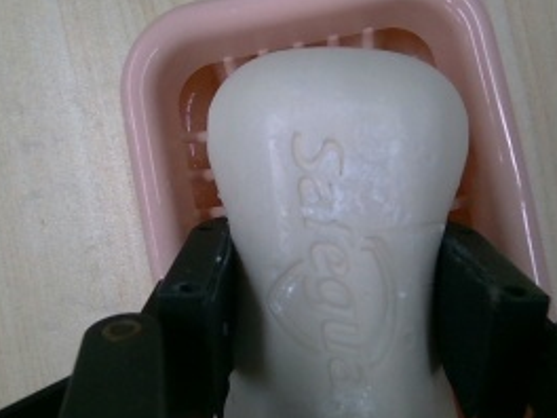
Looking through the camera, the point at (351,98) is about 2.9 inches away.
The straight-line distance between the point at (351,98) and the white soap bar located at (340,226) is 0.8 inches.
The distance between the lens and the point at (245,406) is 3.0 inches.
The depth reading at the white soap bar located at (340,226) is 2.8 inches.
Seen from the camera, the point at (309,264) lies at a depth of 2.8 inches.
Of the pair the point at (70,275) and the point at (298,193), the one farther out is the point at (70,275).
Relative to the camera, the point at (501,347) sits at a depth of 2.6 inches.
